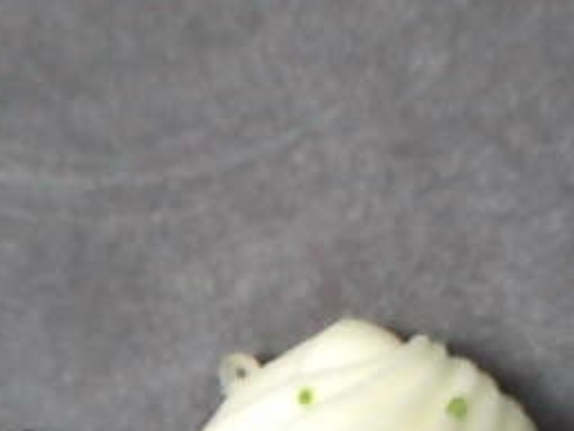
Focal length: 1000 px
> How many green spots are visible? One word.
Two
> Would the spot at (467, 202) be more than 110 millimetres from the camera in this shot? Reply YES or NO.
YES.
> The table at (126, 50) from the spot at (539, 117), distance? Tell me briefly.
Roughly 72 millimetres.
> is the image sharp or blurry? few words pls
Blurry and low-detail
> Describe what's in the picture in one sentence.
A cream-white, ridged object that looks like a toy bun or dumpling, with green specks and a little loop on its side, is partly in view at the bottom edge against a plain grey surface.
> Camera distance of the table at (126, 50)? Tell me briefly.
Depth: 175 millimetres.
